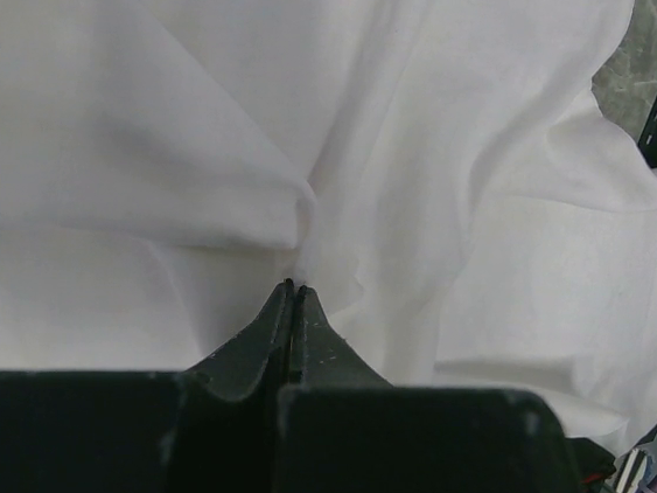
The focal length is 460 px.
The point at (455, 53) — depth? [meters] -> 0.164 m
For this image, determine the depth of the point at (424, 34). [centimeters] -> 15.7 cm
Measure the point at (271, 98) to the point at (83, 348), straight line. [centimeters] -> 10.3 cm
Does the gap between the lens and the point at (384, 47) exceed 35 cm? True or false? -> false
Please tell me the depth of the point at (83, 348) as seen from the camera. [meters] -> 0.150 m
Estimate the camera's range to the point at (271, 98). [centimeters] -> 14.7 cm
